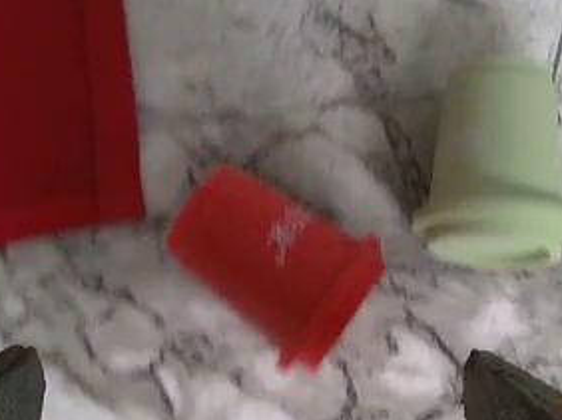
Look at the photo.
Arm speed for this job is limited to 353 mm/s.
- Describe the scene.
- A red cup-shaped capsule lies on a white and grey marbled surface, with a pale green one to its right. Part of a larger red object shows at the upper left. Dark gripper fingers are visible in the two bottom corners.
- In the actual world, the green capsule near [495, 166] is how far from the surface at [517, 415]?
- 70 mm.
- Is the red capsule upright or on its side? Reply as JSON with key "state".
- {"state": "on its side"}
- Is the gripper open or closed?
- Open
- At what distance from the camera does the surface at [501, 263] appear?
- 195 mm.
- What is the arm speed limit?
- 353 mm/s
